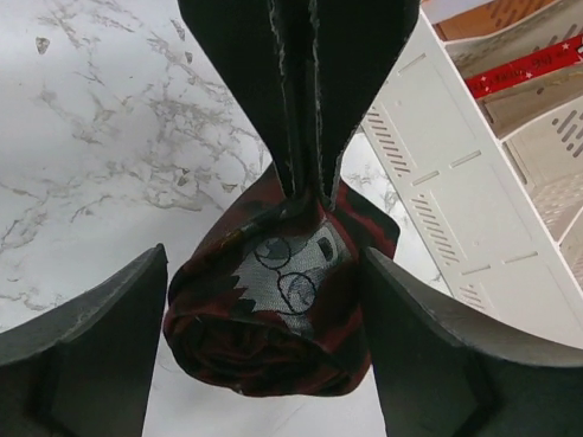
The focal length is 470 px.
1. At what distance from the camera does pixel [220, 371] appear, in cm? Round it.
Approximately 16 centimetres
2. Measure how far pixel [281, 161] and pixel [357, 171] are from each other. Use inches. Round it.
Approximately 9 inches
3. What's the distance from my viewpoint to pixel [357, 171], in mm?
Approximately 363 millimetres
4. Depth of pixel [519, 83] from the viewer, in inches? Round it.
Approximately 14 inches
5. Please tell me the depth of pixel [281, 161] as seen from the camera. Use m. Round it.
Approximately 0.13 metres
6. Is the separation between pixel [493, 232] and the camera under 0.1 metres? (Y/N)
N
